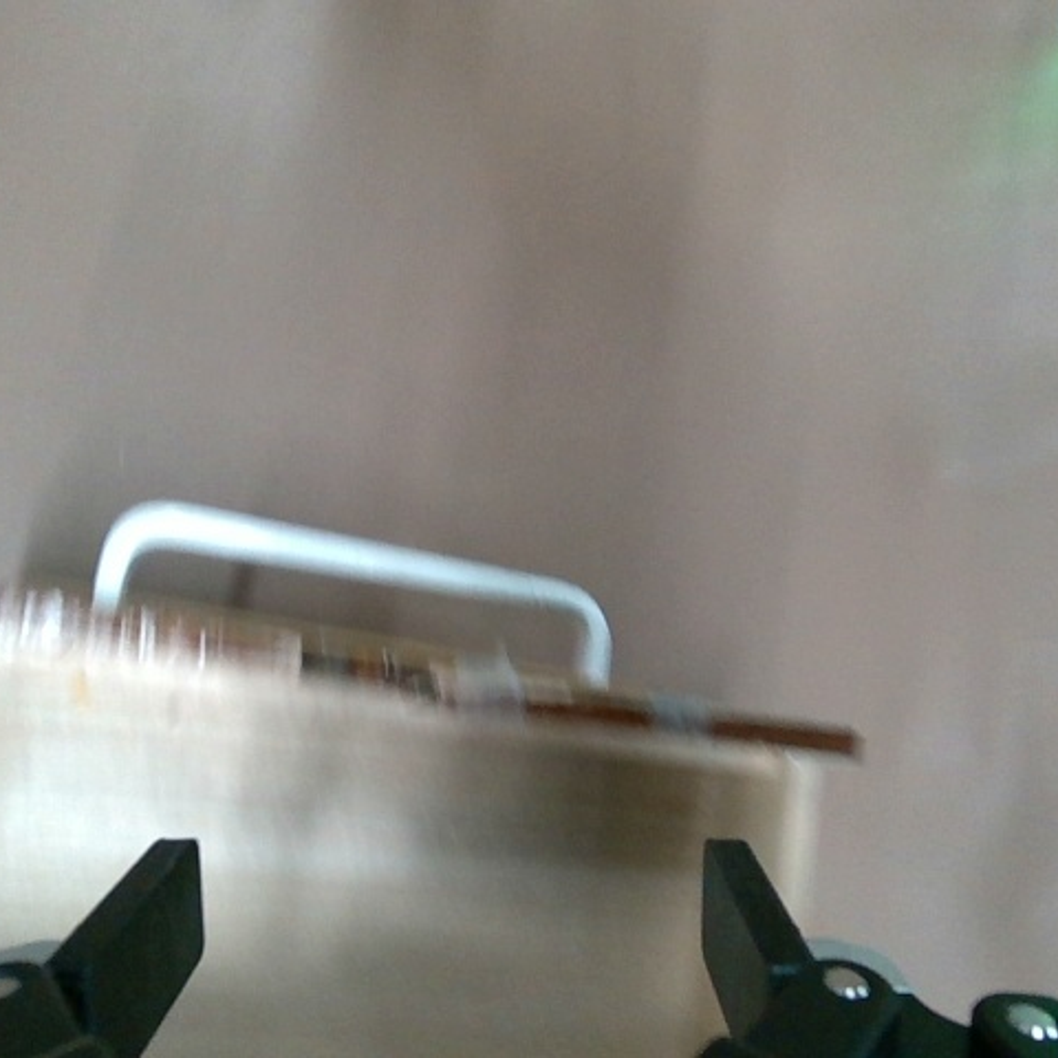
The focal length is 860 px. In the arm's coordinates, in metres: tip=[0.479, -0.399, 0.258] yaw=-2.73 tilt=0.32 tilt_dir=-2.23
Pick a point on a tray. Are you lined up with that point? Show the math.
Tray: pixel (349, 794)
Going straight down, the gripper lands at: (352, 723)
Offset right in the picture ≈ -0.001 m
Offset up in the picture ≈ -0.028 m
Picture right, in the arm's axes = (cos(yaw), sin(yaw)) = (cos(-2.73), sin(-2.73)) = (-0.916, -0.400)
Picture up, in the arm's axes = (-sin(yaw), cos(yaw)) = (0.400, -0.916)
Move = offset right × picture right + offset up × picture up = -0.001 × (-0.916, -0.400) + (-0.028) × (0.400, -0.916) = (-0.010, 0.026) m
New position = tip + move = (0.479, -0.399) + (-0.010, 0.026) = (0.469, -0.373) m
Distance to move = √((-0.010)² + 0.026²) = 0.028 m
Lined up (within 0.02 m)? 0.028 ≥ 0.02, so no
